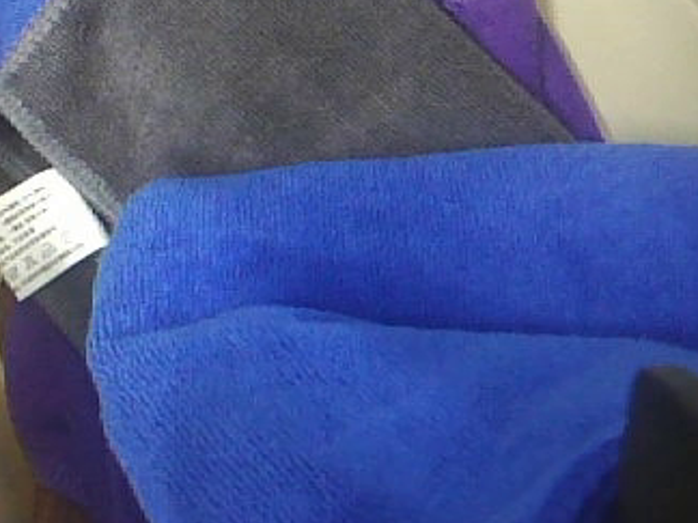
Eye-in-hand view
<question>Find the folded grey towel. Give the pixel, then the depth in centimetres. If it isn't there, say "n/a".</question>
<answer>(261, 44), 23.5 centimetres</answer>
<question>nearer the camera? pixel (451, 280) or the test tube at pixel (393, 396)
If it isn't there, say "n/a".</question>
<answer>n/a</answer>
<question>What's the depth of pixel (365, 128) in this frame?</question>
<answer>I'd say 23.2 centimetres.</answer>
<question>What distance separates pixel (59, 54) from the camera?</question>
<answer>That's 23.5 centimetres.</answer>
